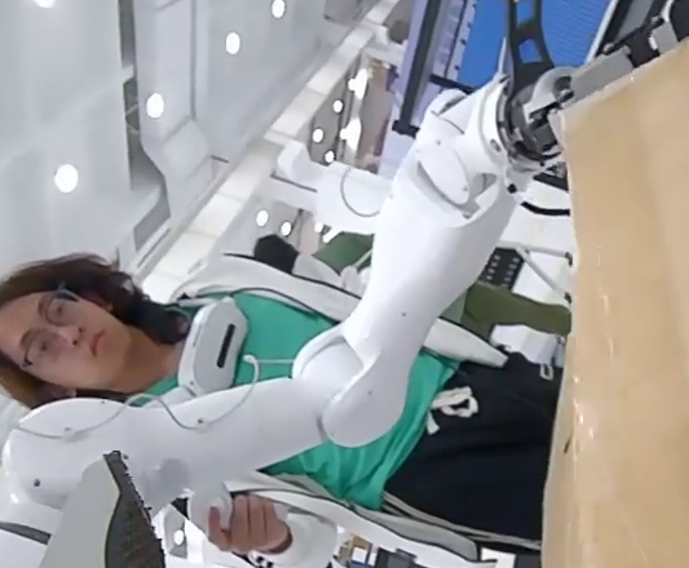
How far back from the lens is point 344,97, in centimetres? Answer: 631.9 cm.
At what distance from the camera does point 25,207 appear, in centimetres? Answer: Roughly 441.8 cm.
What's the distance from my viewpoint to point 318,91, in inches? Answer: Its depth is about 244.7 in.
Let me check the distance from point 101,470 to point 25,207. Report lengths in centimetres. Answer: 472.4 cm
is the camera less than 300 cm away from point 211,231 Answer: No
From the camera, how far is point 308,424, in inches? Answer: About 25.4 in.
